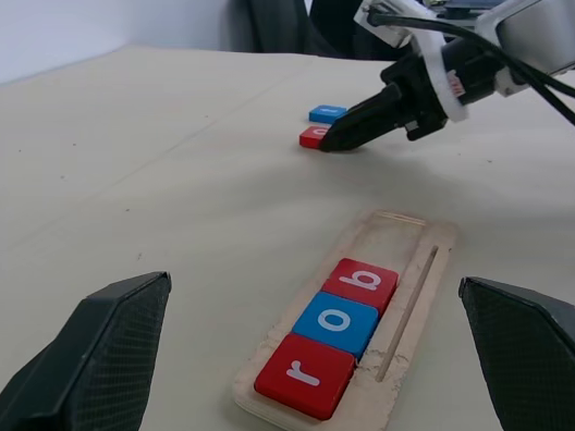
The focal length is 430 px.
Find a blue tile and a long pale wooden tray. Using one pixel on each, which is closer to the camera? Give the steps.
Blue tile: pixel (335, 321), depth ≈ 18.6 cm
Long pale wooden tray: pixel (413, 247), depth ≈ 24.7 cm
Depths: 18.6 < 24.7
Answer: blue tile
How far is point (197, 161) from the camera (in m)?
0.375
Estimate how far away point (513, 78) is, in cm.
26.7
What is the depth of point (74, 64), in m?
0.722
